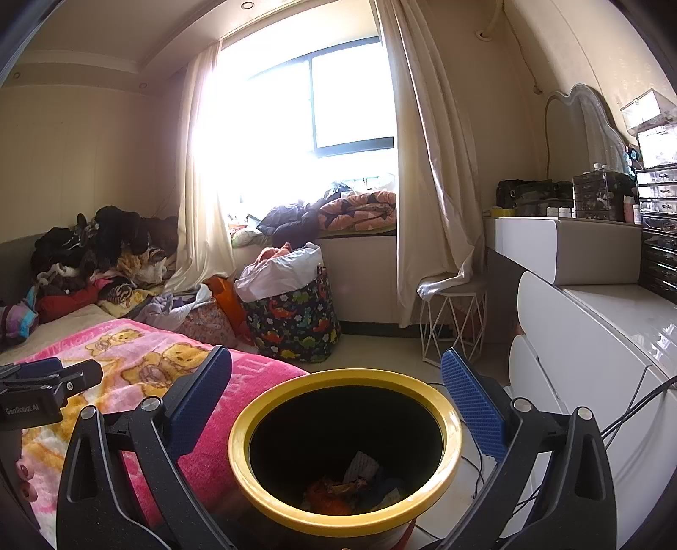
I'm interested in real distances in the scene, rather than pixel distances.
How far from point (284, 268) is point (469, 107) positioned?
1.355 metres

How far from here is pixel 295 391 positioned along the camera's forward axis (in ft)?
1.172

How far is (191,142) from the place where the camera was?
1604mm

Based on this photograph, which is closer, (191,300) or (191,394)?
(191,394)

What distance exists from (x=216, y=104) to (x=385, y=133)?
5.101ft

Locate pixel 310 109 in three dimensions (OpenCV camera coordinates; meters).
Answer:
(-0.255, -1.636, 2.137)

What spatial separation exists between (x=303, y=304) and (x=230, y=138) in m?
1.983

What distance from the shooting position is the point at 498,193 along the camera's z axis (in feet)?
3.747

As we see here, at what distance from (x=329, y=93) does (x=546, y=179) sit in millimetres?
2025

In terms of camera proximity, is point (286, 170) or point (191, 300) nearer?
point (191, 300)

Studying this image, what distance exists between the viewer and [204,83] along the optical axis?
5.142 ft

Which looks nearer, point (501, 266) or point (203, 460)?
point (203, 460)

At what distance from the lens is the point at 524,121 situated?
99.2 centimetres

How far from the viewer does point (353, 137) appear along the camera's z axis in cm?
210.1

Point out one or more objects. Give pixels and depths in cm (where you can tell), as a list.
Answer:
- white dresser (601, 381)
- yellow-rimmed bin (345, 455): 38.3 cm

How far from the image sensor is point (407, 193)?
1.216m

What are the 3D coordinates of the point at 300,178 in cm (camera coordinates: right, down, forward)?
(-34.5, -94.2, 232.8)

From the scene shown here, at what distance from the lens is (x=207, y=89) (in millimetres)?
1625
